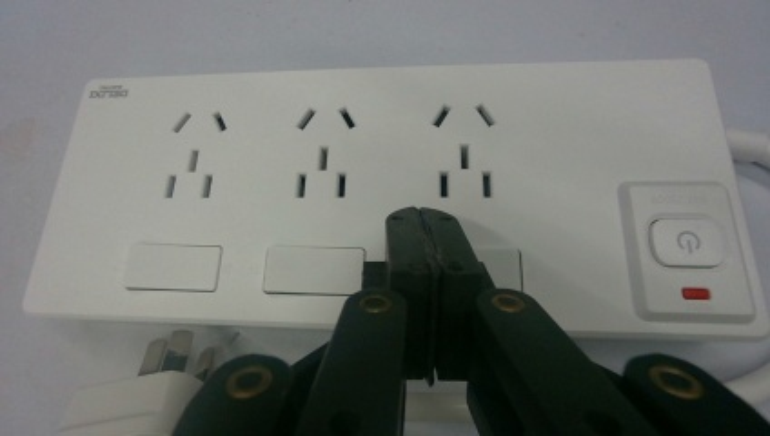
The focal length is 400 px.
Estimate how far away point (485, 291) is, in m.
0.075
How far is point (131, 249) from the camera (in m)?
0.124
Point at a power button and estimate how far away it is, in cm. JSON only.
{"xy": [687, 244], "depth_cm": 10.6}
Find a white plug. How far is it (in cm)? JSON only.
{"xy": [137, 386], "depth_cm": 10.5}
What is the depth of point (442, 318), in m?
0.076
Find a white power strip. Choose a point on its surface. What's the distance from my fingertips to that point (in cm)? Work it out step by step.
Where the fingertips would meet: at (415, 240), depth ≈ 11.2 cm
White power strip: at (391, 191), depth ≈ 12.1 cm
Ahead = object depth - fingertip depth = 12.1 - 11.2 = 0.9 cm
Right of the fingertips ≈ -0.7 cm
Down from the fingertips ≈ -1.4 cm
Total distance = sqrt(ahead^2 + right^2 + down^2) = sqrt(0.9^2 + (-0.7)^2 + (-1.4)^2) = 1.8 cm
